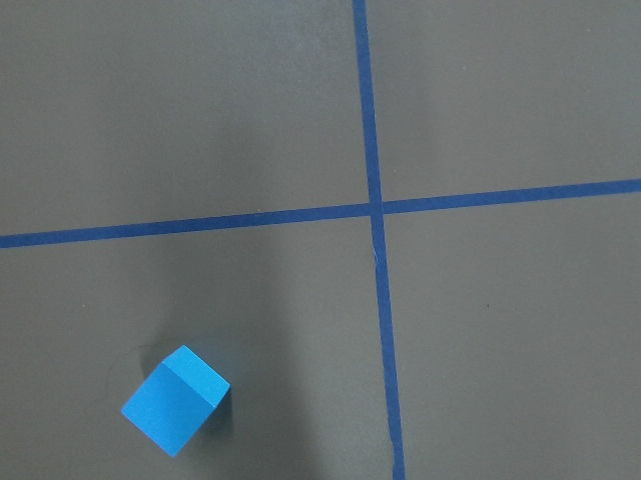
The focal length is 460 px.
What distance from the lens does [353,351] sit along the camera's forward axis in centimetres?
38.2

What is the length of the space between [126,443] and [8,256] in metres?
0.184

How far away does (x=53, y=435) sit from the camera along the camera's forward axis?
1.265 feet

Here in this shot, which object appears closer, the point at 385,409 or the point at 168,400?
the point at 168,400

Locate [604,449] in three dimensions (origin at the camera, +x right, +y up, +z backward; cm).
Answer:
(23.5, -17.6, -38.1)

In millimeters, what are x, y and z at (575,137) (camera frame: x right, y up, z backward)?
(207, 82, -375)

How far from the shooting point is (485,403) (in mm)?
381

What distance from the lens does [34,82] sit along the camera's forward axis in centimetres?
37.9

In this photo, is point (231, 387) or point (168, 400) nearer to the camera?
point (168, 400)

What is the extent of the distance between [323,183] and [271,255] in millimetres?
73

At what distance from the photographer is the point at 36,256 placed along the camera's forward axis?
0.382m

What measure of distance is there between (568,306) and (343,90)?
0.840 ft

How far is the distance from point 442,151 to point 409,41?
93mm

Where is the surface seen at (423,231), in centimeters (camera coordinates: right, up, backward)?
(8.4, 0.6, -37.8)

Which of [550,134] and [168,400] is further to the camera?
[550,134]

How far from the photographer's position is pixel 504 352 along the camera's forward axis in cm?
38.0

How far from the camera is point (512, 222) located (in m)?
0.377

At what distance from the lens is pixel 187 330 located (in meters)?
0.383

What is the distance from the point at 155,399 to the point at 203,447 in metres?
0.084

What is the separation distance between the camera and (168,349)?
38.4cm

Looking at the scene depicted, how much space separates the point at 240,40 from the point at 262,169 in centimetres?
10.7
